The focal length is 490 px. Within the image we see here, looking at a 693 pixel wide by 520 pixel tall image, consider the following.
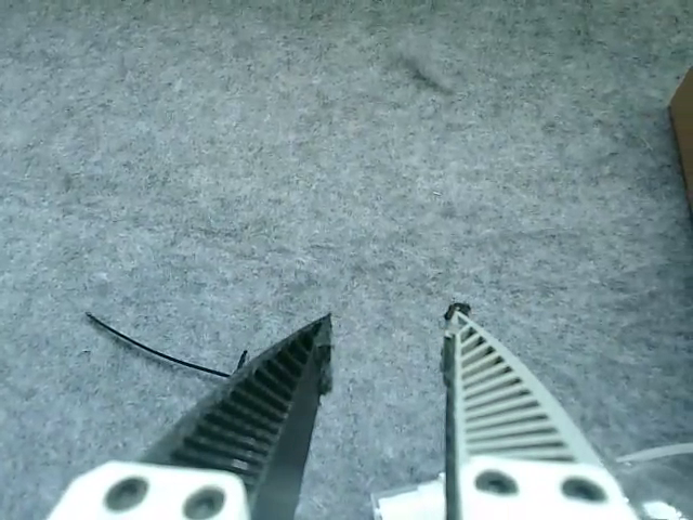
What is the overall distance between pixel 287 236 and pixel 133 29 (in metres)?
0.162

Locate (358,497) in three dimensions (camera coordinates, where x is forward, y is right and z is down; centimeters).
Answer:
(17.4, 0.4, 8.4)

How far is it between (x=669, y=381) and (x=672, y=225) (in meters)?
0.065

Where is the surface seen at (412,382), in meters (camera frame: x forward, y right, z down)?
(0.187, 0.025, 0.047)

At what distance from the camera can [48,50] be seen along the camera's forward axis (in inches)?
10.81

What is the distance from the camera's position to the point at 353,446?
0.181 metres

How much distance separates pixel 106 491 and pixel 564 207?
7.75 inches

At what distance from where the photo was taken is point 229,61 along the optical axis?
0.852 feet

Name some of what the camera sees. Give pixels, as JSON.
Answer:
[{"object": "thin black cable", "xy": [152, 351]}]

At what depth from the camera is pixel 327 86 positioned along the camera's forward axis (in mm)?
247

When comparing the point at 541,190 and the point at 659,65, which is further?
the point at 659,65

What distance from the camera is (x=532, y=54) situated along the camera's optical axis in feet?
0.799

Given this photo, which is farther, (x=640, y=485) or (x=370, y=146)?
(x=370, y=146)

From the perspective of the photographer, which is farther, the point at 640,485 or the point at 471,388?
the point at 640,485

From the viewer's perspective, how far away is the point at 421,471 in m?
0.175

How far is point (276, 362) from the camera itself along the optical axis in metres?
0.114

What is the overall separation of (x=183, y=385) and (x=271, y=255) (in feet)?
0.209

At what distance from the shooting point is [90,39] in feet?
0.902
